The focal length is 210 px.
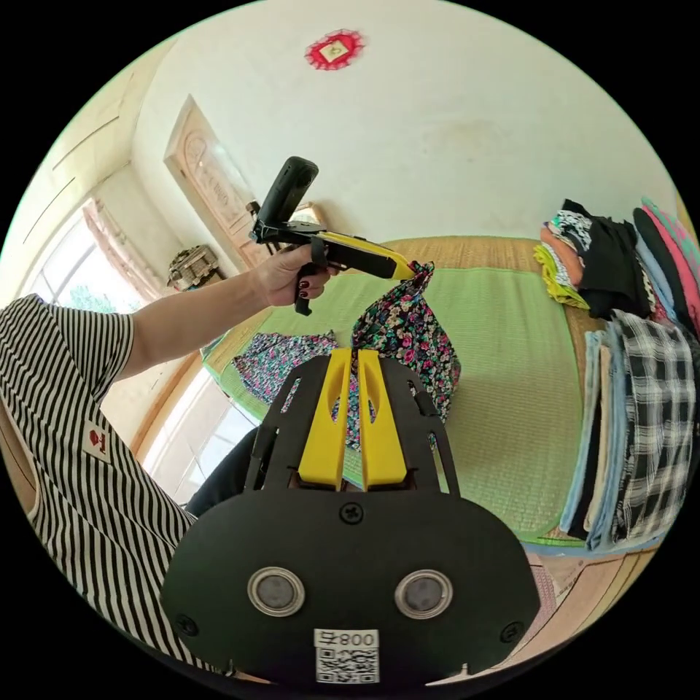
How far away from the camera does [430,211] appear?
78.4 centimetres

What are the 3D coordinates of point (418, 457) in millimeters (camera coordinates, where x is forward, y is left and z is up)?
(64, -23, -35)

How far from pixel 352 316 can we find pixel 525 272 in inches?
25.89

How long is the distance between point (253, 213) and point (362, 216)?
902 millimetres

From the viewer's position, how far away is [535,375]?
35.1 centimetres

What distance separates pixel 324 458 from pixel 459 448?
1.247ft

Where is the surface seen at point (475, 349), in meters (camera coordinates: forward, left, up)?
(0.458, -0.303, 0.017)

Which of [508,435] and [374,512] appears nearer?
[374,512]

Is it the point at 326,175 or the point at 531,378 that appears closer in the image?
the point at 531,378

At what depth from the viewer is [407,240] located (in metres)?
0.948

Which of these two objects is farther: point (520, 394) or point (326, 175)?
point (326, 175)

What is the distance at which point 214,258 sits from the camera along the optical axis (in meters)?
1.881

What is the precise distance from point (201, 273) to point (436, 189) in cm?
236.0

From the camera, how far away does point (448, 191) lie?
661mm

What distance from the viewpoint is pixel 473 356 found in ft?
1.472

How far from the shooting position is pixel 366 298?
75.6cm

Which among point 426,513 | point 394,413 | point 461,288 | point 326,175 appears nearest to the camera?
point 426,513

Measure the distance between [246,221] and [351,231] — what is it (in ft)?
3.582

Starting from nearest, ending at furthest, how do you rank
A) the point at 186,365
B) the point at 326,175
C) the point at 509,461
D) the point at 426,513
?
1. the point at 426,513
2. the point at 509,461
3. the point at 326,175
4. the point at 186,365

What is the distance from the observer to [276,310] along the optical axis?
1.001 m

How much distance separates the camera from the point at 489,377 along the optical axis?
0.401 metres

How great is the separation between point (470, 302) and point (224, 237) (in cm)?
234.9

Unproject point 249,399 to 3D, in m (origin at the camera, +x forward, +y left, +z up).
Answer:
(0.626, 0.351, -0.146)
